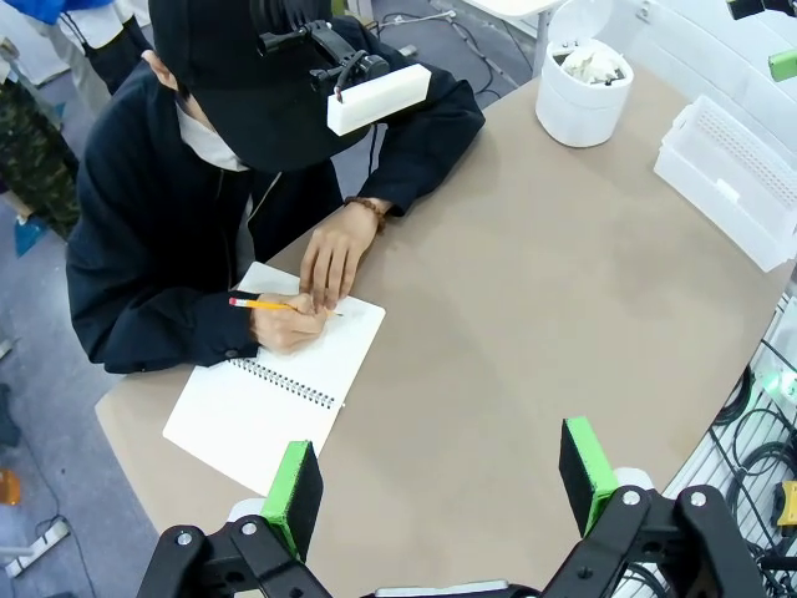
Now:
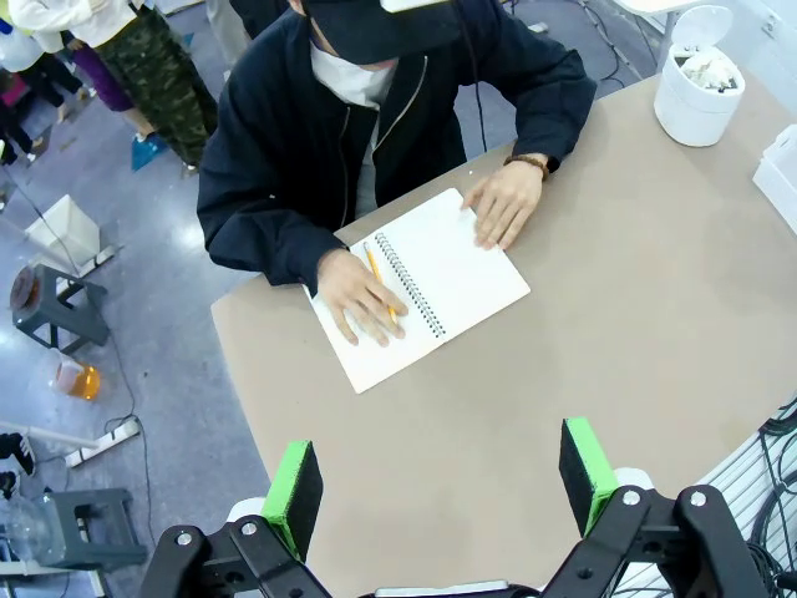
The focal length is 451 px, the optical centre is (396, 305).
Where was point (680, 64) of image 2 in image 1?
[560, 62]
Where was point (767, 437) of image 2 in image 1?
[715, 428]
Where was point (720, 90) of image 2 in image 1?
[607, 83]
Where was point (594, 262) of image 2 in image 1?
[496, 293]
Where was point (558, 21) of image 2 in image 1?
[426, 41]
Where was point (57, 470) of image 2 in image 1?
[1, 581]
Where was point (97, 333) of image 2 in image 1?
[8, 434]
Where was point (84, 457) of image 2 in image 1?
[23, 566]
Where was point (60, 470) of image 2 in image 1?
[3, 581]
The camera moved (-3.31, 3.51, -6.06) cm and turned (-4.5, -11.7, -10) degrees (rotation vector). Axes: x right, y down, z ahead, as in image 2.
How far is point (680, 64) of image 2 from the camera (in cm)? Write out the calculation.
In image 1: (560, 62)
Lens distortion: too large to triangulate
Depth ≈ 57.3 cm
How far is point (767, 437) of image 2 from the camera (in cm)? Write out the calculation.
In image 1: (715, 428)
Lens distortion: too large to triangulate
Depth ≈ 56.9 cm
